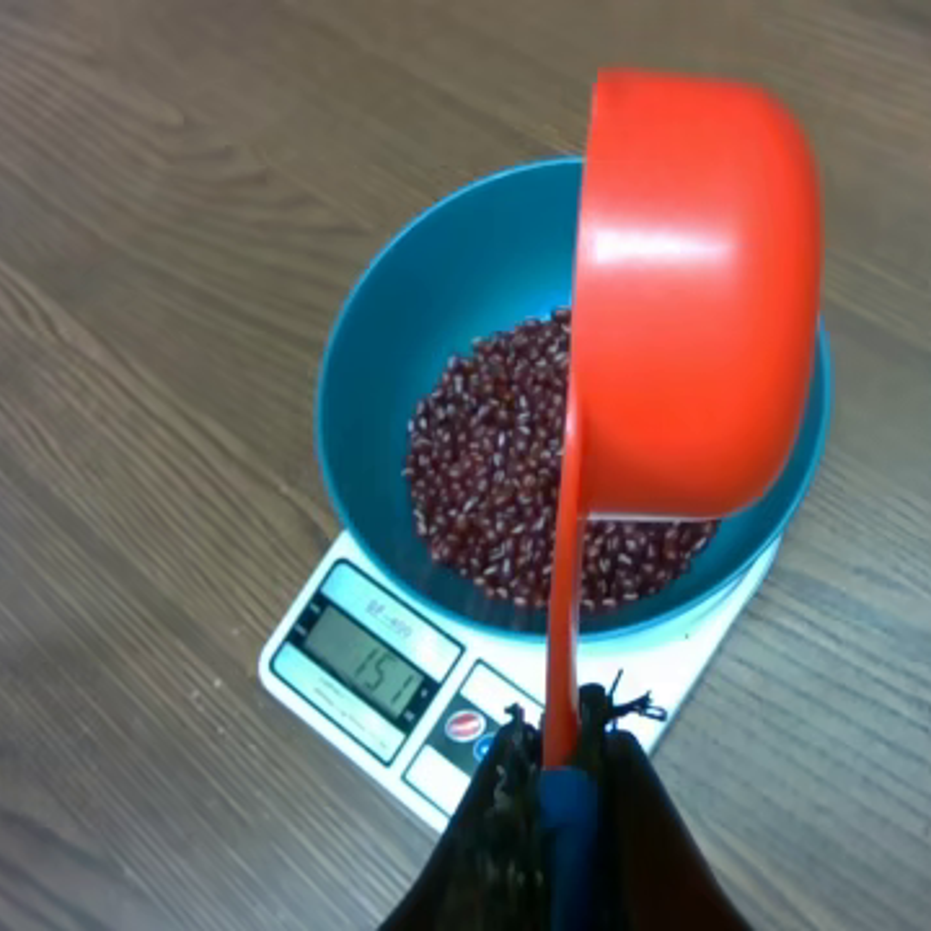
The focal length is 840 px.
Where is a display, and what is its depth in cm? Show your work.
Position in the image: (342, 645)
Endpoints: (314, 626), (409, 698)
Apparent size = sqrt((409 - 314)**2 + (698 - 626)**2) = 119 px
Physical size ~ 5.0 cm
Distance from the camera = focal length * physical size / apparent size = 840 * 5.0 / 119 = 35.3 cm
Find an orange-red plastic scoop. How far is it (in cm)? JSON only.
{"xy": [696, 254], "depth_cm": 10.0}
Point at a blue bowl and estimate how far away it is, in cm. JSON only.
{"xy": [474, 270], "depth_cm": 32.0}
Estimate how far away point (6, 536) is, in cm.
39.4
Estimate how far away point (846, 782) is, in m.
0.317
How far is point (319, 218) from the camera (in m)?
0.428
